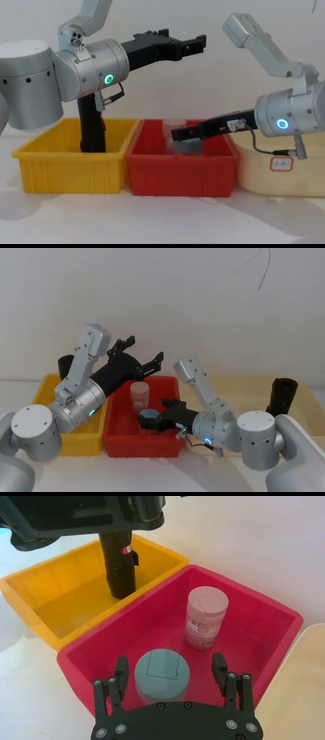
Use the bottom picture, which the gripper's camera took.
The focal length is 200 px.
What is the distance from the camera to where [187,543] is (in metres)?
0.393

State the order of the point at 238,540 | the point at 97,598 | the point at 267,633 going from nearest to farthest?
the point at 267,633 < the point at 238,540 < the point at 97,598

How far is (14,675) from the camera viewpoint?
26.1 centimetres

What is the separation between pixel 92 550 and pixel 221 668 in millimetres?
315

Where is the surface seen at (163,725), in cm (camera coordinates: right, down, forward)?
(0.0, 5.5, 10.2)

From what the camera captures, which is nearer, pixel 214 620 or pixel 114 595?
pixel 214 620

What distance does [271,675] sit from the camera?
184 millimetres

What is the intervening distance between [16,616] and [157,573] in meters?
0.248

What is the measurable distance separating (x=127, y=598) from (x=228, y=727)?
0.196 m

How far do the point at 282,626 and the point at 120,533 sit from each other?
24.8 cm

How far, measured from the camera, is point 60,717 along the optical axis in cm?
22.9

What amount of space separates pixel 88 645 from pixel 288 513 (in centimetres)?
29.9

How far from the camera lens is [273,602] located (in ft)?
0.847

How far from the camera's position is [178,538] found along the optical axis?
401 millimetres

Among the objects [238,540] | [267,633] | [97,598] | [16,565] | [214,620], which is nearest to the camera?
[214,620]

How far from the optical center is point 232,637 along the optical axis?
11.86 inches

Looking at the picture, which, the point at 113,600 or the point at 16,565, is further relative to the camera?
the point at 16,565

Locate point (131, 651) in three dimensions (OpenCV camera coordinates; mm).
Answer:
(-46, 47, 284)

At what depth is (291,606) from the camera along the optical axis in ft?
1.047

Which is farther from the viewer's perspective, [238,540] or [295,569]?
[238,540]

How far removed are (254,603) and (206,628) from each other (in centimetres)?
8.0

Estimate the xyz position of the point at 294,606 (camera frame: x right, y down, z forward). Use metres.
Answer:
(0.209, -0.018, 0.316)

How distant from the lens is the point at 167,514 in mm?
390
